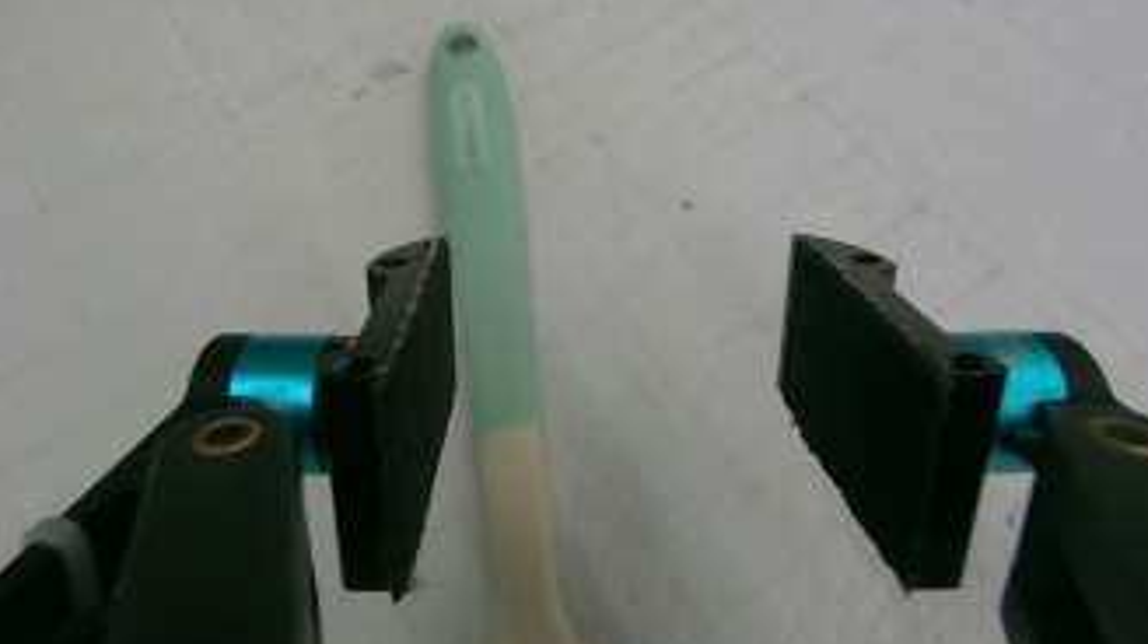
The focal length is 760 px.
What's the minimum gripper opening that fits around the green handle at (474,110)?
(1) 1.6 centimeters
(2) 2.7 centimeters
(1)
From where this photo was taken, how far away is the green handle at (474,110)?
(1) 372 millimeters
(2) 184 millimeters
(2)
